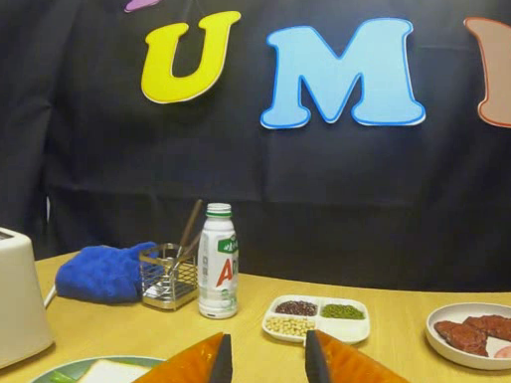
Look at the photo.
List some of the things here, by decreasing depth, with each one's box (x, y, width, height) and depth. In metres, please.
blue letter M: [260, 18, 166, 111]; 0.630 m
metal wire basket: [139, 243, 59, 67]; 0.522 m
blue cloth: [56, 242, 99, 61]; 0.495 m
white bottle: [198, 203, 41, 116]; 0.488 m
white divided dish: [262, 294, 109, 50]; 0.437 m
brown meat patty: [434, 321, 54, 35]; 0.364 m

